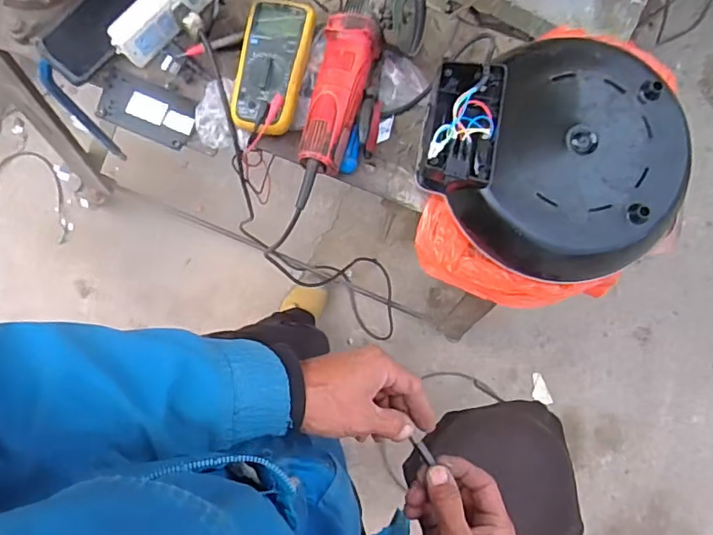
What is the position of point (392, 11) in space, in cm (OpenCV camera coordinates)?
(4.7, -33.0, 72.0)

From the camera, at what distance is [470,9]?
4.526 feet

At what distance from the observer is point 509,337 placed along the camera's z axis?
54.41 inches

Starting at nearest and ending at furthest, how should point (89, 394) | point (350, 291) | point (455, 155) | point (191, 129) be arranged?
point (89, 394)
point (455, 155)
point (191, 129)
point (350, 291)

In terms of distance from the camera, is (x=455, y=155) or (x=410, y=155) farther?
(x=410, y=155)

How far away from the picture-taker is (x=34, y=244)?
4.764 feet

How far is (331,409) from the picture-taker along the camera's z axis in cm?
41.4

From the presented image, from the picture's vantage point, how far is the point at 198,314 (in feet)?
4.71

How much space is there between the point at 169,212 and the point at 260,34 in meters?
0.76

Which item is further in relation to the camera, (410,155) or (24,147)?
(24,147)

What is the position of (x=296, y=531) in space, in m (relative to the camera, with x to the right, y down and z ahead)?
(-0.032, 0.140, 0.289)

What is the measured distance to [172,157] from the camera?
146.3 cm

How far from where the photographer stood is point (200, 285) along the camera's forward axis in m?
1.42

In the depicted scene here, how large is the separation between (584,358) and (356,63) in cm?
106.3

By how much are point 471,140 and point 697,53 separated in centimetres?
138.1

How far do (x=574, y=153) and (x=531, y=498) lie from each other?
0.69m

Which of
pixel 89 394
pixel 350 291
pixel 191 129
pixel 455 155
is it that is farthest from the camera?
pixel 350 291

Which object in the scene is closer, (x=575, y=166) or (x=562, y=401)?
(x=575, y=166)

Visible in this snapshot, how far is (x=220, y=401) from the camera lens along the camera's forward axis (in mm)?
381

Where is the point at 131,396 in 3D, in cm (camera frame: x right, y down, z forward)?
(-14.8, 8.5, 35.8)

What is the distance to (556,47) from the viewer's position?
0.69m

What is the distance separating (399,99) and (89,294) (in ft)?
3.45

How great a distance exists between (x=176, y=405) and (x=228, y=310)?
1.09 meters
